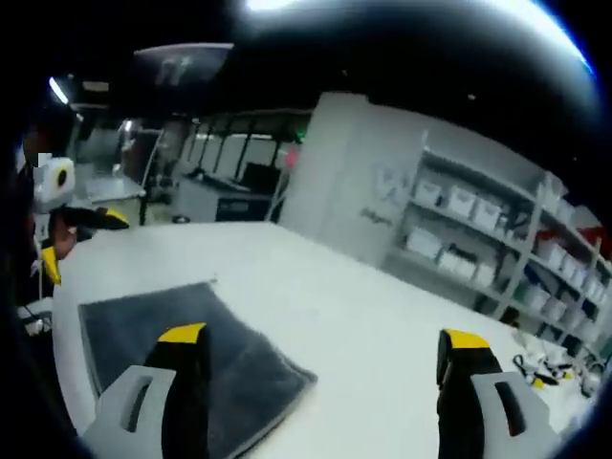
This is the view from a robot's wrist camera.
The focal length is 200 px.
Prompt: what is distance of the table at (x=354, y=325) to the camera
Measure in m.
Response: 0.49 metres.

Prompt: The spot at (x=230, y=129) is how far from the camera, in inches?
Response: 163 inches.

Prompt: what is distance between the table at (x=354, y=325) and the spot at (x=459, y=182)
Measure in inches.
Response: 97 inches.

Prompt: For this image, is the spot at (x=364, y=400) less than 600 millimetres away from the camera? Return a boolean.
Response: True

